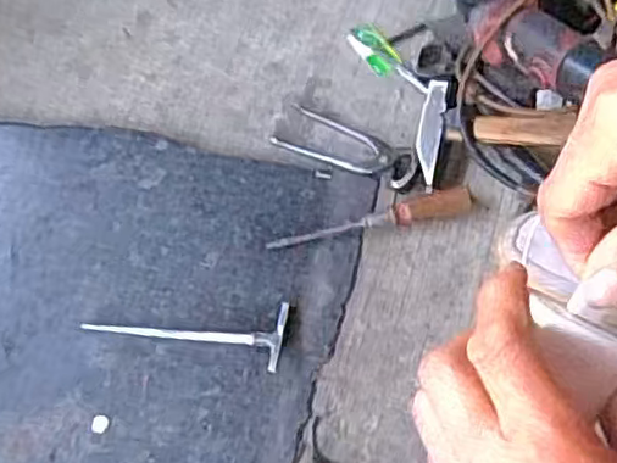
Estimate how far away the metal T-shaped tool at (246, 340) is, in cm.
71.4
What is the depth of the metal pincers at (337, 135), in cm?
78.8
